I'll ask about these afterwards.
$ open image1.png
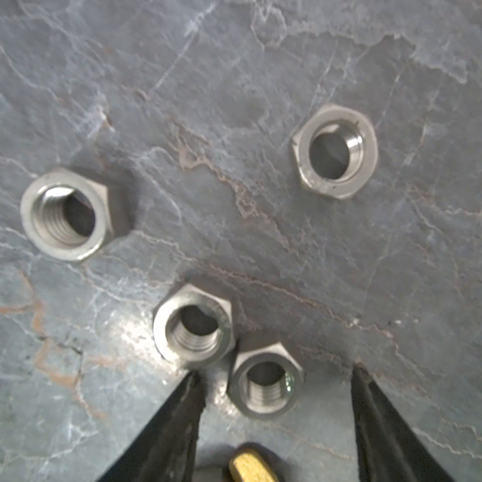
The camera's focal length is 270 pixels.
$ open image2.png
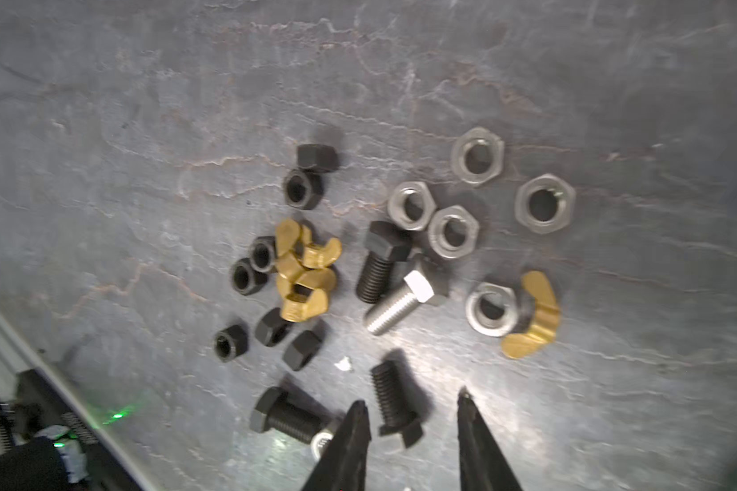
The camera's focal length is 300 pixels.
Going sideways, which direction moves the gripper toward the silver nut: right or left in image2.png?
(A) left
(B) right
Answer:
B
